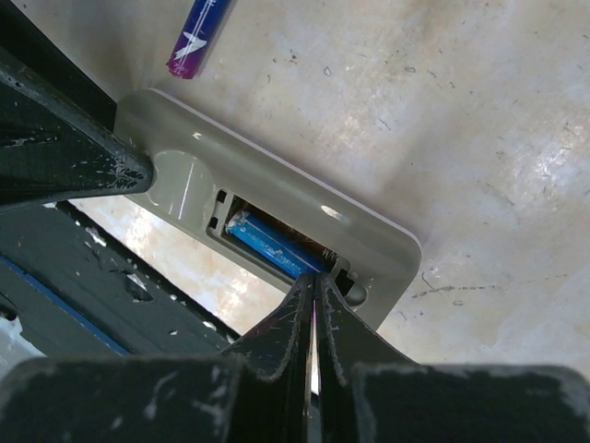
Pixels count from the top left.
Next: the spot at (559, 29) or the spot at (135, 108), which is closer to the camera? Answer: the spot at (559, 29)
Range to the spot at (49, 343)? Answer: approximately 26.4 cm
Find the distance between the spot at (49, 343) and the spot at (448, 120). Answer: approximately 27.1 cm
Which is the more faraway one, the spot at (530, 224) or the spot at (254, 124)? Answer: the spot at (254, 124)
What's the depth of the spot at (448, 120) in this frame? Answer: approximately 13.1 cm
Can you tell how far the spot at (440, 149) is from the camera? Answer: approximately 13.5 cm
